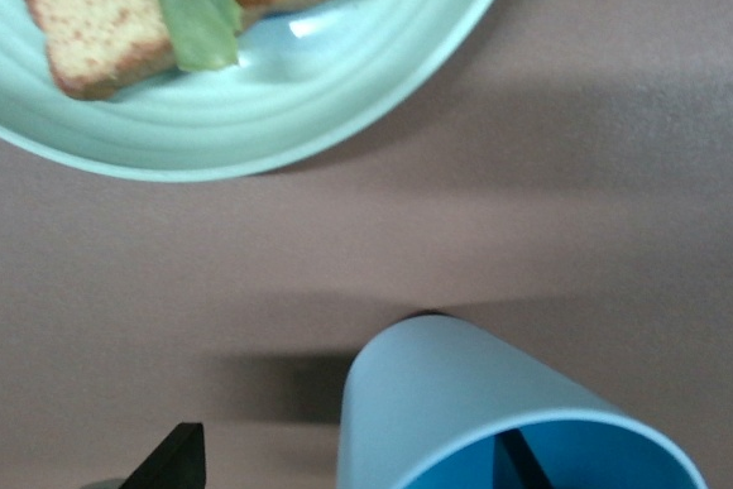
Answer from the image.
**Question:** In the hand cam, gripper up or down to aim squarely at the plate at (287, 99)?
Options: up | down
**Answer:** up

**Question:** The plate at (287, 99) is how far from the camera?
Options: 50.2 cm | 7.5 cm | 14.1 cm | 26.7 cm
**Answer:** 14.1 cm

